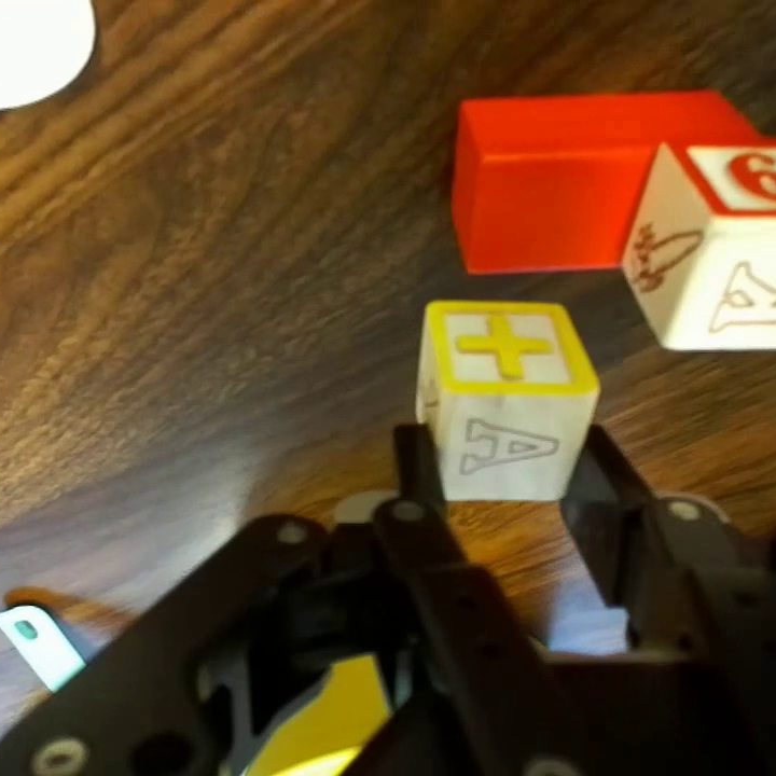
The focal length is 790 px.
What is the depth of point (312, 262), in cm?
20.8
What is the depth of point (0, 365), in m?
0.23
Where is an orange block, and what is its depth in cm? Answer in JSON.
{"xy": [555, 152], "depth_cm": 15.9}
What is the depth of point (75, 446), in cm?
25.0
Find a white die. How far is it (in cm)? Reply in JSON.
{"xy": [751, 222], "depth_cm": 13.7}
